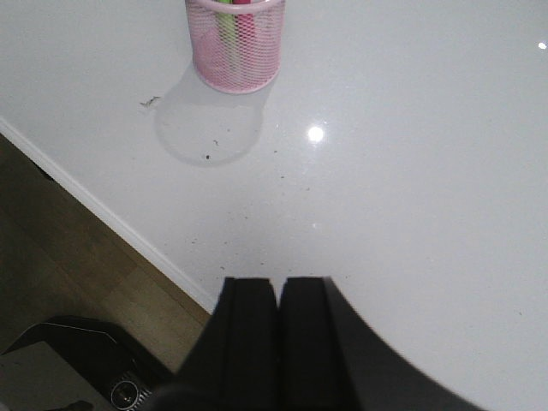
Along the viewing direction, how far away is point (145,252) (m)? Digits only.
0.322
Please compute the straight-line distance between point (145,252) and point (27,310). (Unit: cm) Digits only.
91.1
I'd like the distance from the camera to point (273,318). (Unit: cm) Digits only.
10.0
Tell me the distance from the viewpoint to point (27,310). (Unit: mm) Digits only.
1044
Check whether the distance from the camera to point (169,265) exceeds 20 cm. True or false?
true
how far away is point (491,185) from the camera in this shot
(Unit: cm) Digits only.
36.1
